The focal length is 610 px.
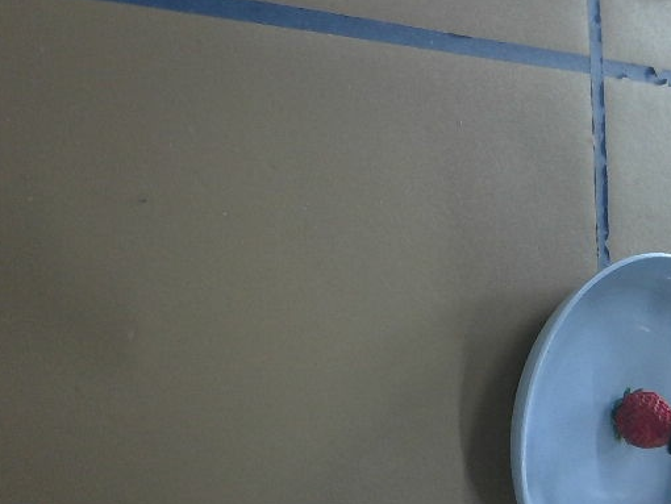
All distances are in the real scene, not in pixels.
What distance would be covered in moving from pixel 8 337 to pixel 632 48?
36.5 centimetres

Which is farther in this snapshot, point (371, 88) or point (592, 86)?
point (592, 86)

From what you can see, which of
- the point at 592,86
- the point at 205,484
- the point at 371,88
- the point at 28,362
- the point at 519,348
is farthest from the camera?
the point at 592,86

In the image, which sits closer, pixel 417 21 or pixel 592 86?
pixel 417 21

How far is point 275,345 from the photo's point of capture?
26.8cm

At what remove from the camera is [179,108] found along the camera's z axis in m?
0.255

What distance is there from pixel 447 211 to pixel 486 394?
9.7 centimetres

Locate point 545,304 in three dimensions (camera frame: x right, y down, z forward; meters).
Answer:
(0.115, 0.029, 0.333)

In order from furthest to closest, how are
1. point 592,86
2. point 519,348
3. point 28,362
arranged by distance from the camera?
1. point 592,86
2. point 519,348
3. point 28,362

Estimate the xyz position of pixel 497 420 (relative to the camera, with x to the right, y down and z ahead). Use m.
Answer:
(0.085, 0.088, 0.316)

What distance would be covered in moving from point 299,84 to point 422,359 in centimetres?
14.3

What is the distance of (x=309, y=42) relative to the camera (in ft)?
0.922

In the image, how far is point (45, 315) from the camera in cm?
23.1

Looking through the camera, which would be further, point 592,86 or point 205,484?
point 592,86

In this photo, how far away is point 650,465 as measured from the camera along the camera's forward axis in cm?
35.4

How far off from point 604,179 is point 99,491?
1.010ft

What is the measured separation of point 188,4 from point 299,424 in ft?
0.608

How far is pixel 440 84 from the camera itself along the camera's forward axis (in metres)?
0.310

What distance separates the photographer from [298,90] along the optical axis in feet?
0.911

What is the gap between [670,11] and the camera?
38.5cm

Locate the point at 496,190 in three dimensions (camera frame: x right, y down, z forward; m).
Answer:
(0.085, -0.033, 0.323)

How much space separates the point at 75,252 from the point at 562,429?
0.853 ft

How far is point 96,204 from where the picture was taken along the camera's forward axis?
24.1cm
